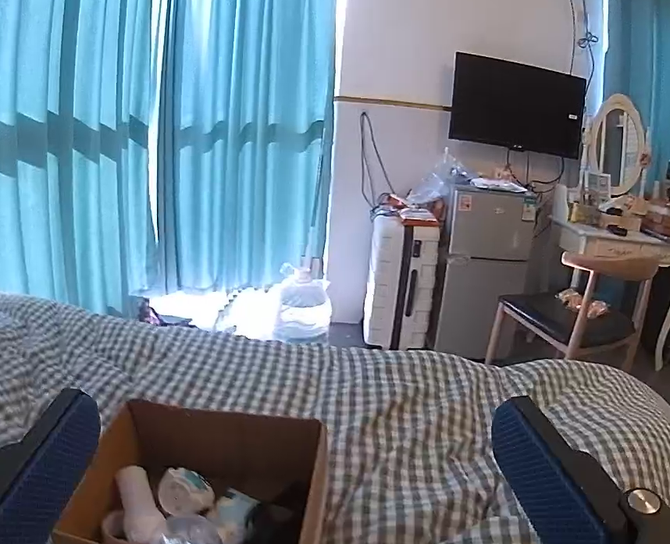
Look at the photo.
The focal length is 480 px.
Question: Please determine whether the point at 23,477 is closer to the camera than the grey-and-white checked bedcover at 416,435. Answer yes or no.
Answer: Yes.

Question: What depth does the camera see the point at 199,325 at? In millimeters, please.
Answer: 2221mm.

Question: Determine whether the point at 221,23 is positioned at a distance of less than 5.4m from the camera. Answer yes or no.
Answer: Yes.

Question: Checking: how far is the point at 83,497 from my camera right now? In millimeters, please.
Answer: Looks like 371mm.

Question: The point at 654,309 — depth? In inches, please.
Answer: About 87.3in from the camera.

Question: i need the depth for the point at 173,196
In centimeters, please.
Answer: The point at 173,196 sits about 244.6cm away.

